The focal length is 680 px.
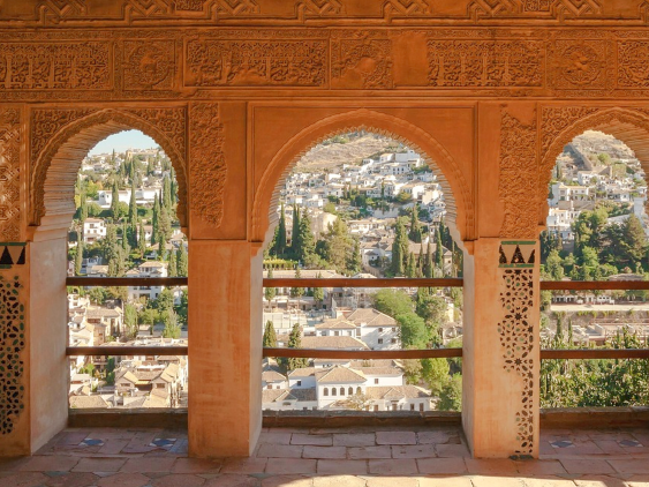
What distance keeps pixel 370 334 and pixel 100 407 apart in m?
2.37

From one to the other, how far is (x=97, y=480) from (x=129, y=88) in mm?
2726

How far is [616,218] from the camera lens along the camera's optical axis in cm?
686

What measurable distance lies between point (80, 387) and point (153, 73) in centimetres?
284

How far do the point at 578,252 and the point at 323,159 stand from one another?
301cm

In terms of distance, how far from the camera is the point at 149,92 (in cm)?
497

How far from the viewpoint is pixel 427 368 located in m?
5.94

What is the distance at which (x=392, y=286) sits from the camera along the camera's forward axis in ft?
18.4

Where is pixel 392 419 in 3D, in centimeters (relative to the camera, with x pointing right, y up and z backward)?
(57, -146, -566)

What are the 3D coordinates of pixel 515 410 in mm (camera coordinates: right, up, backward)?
(1392, -1211, -4900)

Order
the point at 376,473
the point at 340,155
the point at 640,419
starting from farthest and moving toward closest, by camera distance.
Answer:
the point at 340,155 → the point at 640,419 → the point at 376,473

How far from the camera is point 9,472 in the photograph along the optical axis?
4768 millimetres

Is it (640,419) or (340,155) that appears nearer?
(640,419)

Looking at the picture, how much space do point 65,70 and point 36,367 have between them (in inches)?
86.1

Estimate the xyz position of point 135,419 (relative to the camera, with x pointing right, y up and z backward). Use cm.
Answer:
(-156, -145, -571)

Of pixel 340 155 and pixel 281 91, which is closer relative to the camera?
pixel 281 91

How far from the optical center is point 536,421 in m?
4.90

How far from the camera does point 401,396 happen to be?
5.97 meters

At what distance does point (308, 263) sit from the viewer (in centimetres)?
657

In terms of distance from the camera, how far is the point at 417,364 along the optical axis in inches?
236

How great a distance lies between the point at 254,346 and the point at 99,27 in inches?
101

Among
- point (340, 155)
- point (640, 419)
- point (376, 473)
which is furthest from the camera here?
point (340, 155)

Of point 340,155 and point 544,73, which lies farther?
point 340,155
